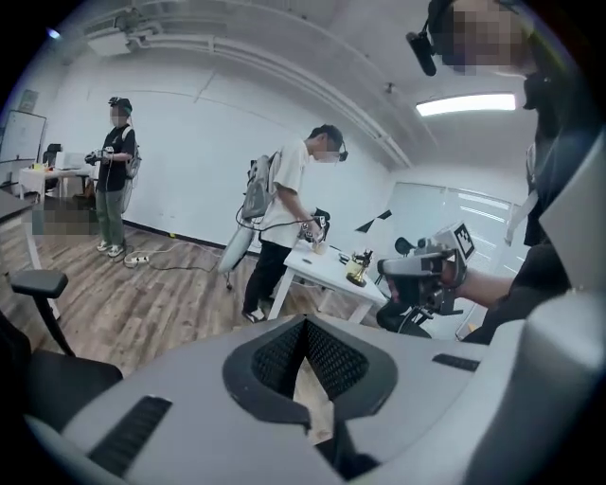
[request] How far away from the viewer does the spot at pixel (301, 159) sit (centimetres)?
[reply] Approximately 74.2 centimetres.
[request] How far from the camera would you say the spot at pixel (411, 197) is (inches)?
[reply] Depth: 86.2 inches.
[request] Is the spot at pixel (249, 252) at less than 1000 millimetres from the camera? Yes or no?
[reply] No.
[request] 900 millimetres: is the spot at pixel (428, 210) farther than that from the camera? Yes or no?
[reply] Yes.
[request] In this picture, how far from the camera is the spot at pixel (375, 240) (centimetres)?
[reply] Looks like 72.6 centimetres.
